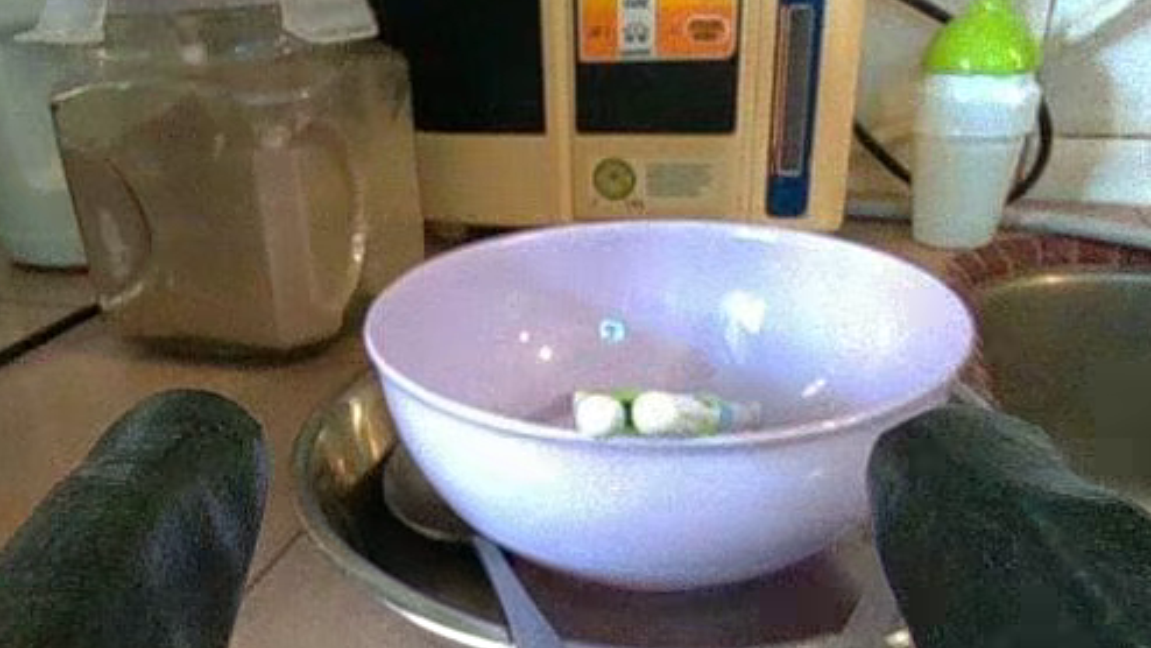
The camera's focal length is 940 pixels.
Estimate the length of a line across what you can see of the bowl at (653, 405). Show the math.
Actual size ~ 11.3 cm
Endpoints: (390, 405), (930, 405)
Size in the image = 930 - 390 = 540 px
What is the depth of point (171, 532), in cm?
7.9
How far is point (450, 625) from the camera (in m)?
0.184
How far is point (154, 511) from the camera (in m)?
0.078
